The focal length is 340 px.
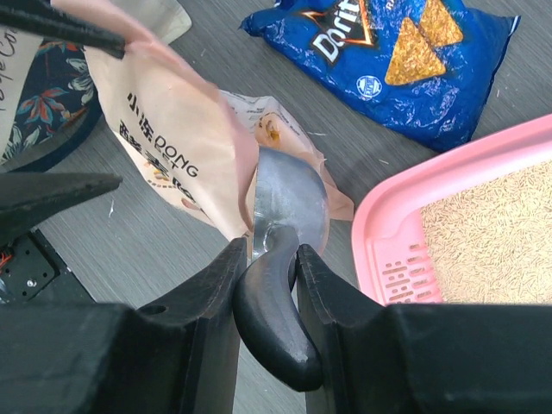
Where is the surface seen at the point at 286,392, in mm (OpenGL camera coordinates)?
(12, -240, -433)

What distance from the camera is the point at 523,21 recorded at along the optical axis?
1.330 feet

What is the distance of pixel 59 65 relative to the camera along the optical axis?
1.157 ft

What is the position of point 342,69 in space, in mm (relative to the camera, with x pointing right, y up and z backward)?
(76, 160, -391)

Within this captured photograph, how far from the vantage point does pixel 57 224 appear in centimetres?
46.6

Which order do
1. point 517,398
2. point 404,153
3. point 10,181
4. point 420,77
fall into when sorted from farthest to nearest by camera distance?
1. point 404,153
2. point 420,77
3. point 10,181
4. point 517,398

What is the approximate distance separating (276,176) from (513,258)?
0.37 m

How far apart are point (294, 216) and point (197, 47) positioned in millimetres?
374

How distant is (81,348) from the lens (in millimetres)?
31

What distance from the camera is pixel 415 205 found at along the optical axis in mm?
317

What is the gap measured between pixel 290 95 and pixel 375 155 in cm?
13.3

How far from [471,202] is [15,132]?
0.52 meters

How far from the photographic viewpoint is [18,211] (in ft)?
0.43

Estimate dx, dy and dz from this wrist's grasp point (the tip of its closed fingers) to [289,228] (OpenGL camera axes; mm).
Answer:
(8, 8, -8)

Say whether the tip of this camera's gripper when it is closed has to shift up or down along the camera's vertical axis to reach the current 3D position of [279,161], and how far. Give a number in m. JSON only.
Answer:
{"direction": "up", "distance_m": 0.041}

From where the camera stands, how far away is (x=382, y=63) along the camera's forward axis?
395 millimetres

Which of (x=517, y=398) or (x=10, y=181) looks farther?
(x=10, y=181)

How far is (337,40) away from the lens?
1.318 ft

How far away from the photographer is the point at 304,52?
382 mm

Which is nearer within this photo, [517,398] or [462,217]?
[517,398]

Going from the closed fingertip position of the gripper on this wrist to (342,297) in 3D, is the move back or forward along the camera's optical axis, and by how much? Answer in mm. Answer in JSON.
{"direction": "back", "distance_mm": 64}

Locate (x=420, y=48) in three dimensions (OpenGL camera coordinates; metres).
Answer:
(0.162, 0.178, -0.378)

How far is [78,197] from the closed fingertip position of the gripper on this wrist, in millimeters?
93

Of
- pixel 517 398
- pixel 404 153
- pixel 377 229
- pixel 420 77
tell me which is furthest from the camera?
pixel 404 153

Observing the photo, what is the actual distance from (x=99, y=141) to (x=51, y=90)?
0.335 ft

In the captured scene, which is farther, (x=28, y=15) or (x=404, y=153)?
(x=404, y=153)

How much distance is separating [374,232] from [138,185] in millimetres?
313
